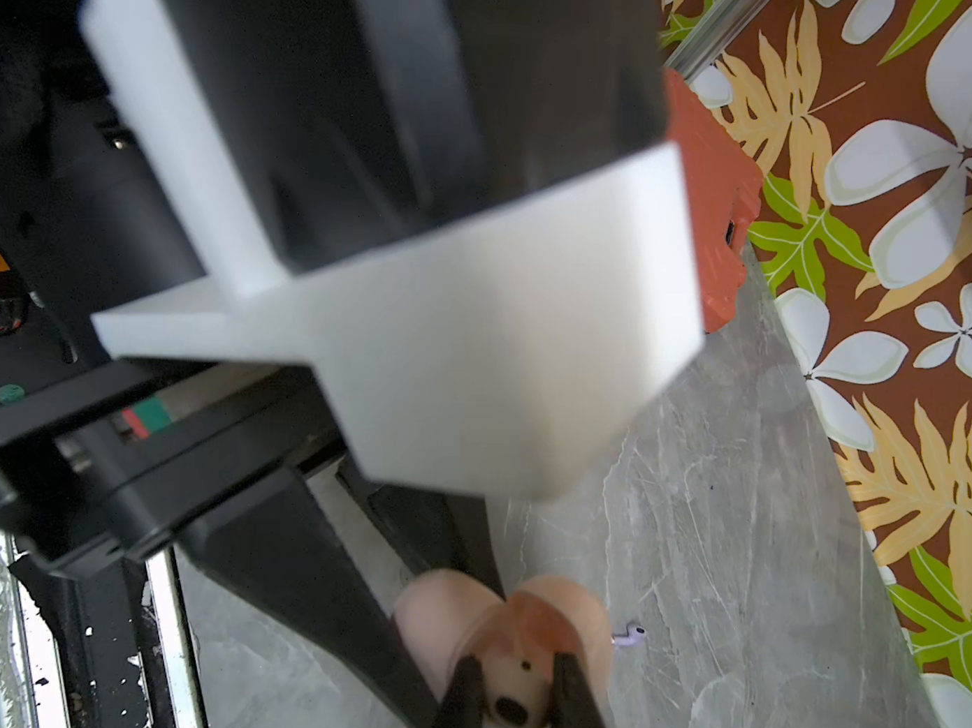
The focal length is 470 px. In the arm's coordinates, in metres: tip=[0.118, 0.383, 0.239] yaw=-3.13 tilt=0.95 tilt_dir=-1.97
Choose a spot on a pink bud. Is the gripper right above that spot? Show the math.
Pink bud: at (511, 706)
Going straight down, the gripper lands at: (509, 684)
Error right in the image ≈ -0.001 m
Error up in the image ≈ -0.003 m
Image right, in the arm's axes = (cos(yaw), sin(yaw)) = (cos(-3.13), sin(-3.13)) = (-1.000, -0.012)
Image up, in the arm's axes = (-sin(yaw), cos(yaw)) = (0.012, -1.000)
Move = error right · image right + error up · image up = -0.001 · (-1.000, -0.012) + (-0.003) · (0.012, -1.000) = (0.001, 0.003) m
Target = tip + move = (0.118, 0.383) + (0.001, 0.003) = (0.119, 0.386) m
Distance to move = √(0.001² + 0.003²) = 0.003 m
Lined up (within 0.02 m)? 0.003 < 0.02, so yes
